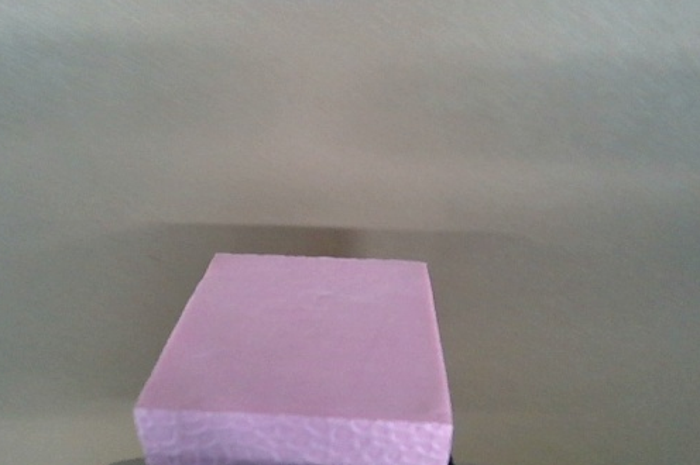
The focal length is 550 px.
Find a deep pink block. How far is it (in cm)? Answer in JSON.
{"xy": [294, 416], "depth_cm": 9.7}
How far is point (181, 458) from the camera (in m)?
0.104
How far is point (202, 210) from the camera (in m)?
0.192
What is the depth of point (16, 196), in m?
0.190
